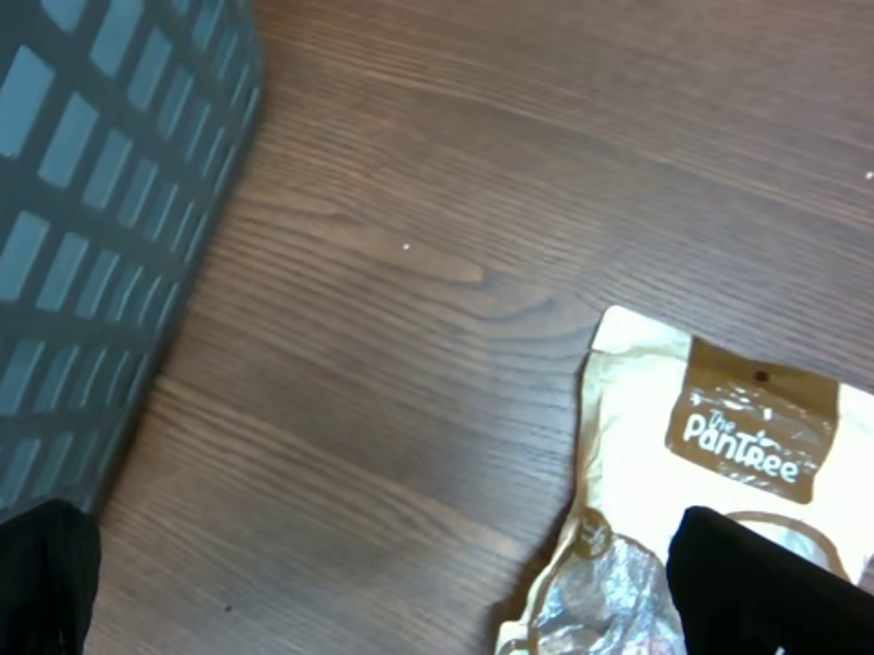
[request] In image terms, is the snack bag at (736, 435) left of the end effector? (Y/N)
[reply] N
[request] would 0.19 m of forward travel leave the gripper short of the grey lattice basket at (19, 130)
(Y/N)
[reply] N
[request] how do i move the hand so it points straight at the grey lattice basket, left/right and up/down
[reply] Needs 0.091 m left and 0.051 m up to point at the grey lattice basket.
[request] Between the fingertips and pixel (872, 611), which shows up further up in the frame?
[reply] In the frame, the fingertips appear further up.
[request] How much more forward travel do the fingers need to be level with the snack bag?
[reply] Close to 0.153 m.
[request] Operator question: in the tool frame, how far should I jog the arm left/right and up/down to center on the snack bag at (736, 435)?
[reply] The in-plane displacement from the gripper axis to the snack bag at (736, 435) amounts to 0.171 m right and 0.093 m down.
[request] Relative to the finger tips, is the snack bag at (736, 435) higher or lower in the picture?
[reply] In the picture, the snack bag at (736, 435) appears higher than the finger tips.
